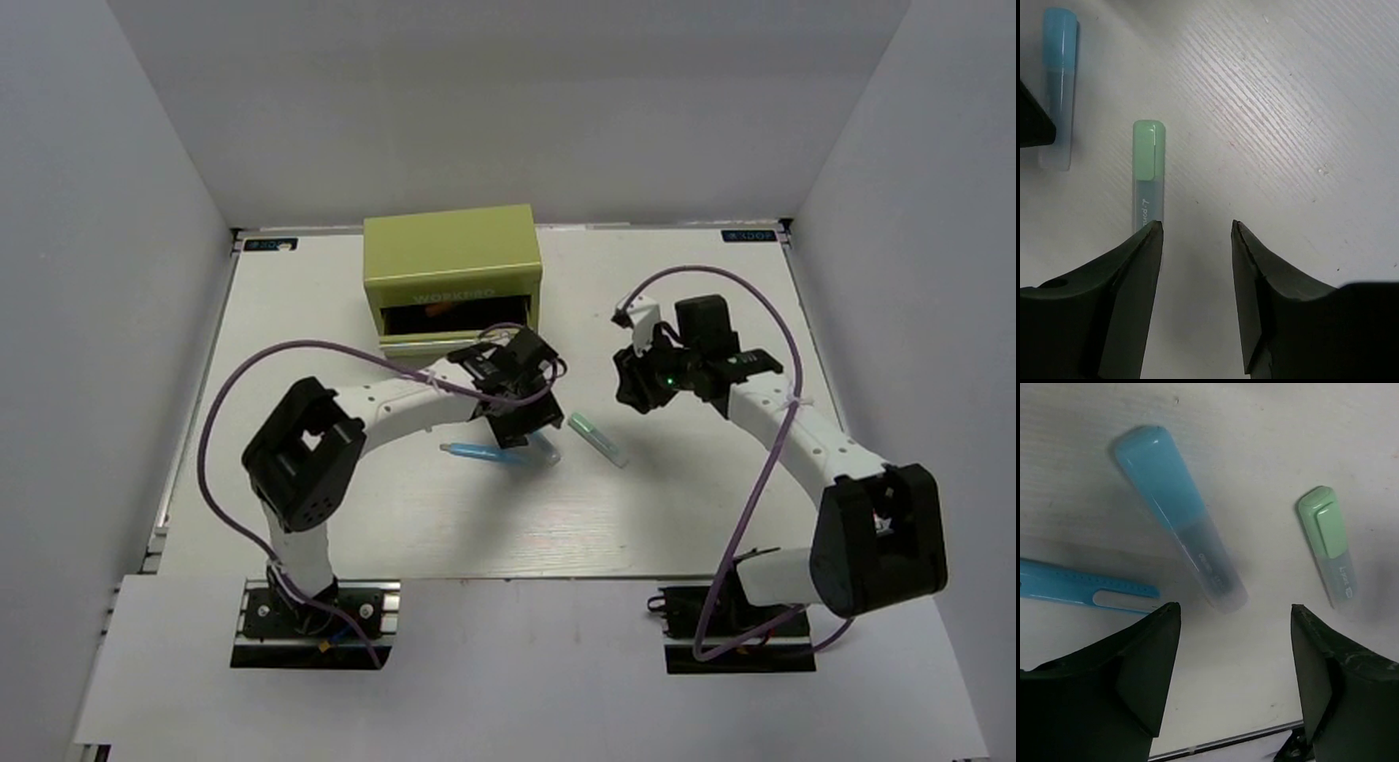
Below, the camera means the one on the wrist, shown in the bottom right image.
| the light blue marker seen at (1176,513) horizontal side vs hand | Left |
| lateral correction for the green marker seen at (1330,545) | Right |
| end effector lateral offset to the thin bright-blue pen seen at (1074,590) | 7.8 centimeters to the left |
